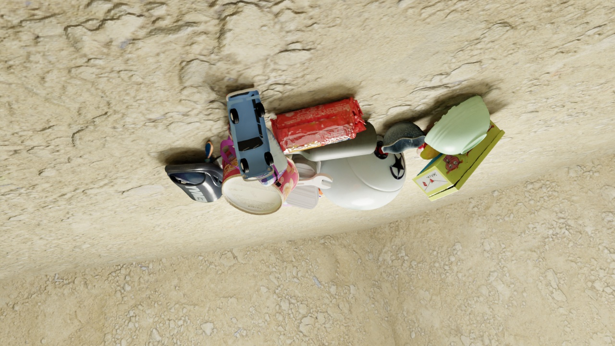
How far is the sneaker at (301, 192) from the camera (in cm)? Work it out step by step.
Edge pixels: (303, 157), (296, 207)
Real size across the line of sight ≈ 12.5 cm
Size in pixels = √((303 - 296)² + (207 - 157)²) = 50 px
Focal length ≈ 440 px
Distance from the camera = focal length · real size / size in pixels = 440 · 12.5 / 50 = 110.0 cm
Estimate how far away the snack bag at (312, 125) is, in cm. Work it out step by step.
Edge pixels: (274, 135), (362, 114)
Real size across the line of sight ≈ 16.8 cm
Size in pixels = √((362 - 274)² + (135 - 114)²) = 90 px
Distance from the camera = focal length · real size / size in pixels = 440 · 16.8 / 90 = 82.1 cm
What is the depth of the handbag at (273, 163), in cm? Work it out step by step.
Edge pixels: (229, 124), (271, 183)
Real size across the line of sight ≈ 13.9 cm
Size in pixels = √((271 - 229)² + (183 - 124)²) = 72 px
Distance from the camera = focal length · real size / size in pixels = 440 · 13.9 / 72 = 84.9 cm
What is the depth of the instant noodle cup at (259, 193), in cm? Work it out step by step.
Edge pixels: (221, 184), (296, 184)
Real size across the line of sight ≈ 16.6 cm
Size in pixels = 296 - 221 = 75 px
Distance from the camera = focal length · real size / size in pixels = 440 · 16.6 / 75 = 97.4 cm
